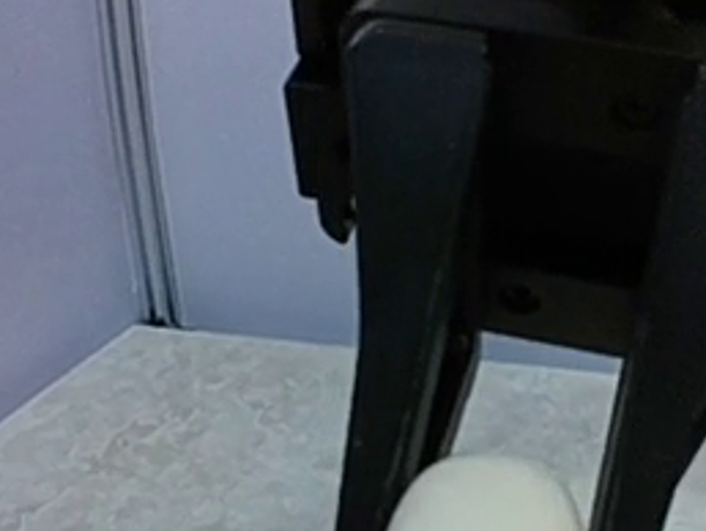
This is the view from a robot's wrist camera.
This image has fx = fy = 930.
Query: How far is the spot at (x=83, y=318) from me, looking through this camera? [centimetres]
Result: around 88.1 cm
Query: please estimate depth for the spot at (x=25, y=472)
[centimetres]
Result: around 67.4 cm
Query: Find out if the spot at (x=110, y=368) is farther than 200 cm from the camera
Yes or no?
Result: no
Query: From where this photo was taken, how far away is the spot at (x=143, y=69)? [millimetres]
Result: around 914 mm
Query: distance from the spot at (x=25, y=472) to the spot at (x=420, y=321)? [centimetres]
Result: around 63.7 cm
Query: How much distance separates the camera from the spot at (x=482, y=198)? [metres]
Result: around 0.142 m
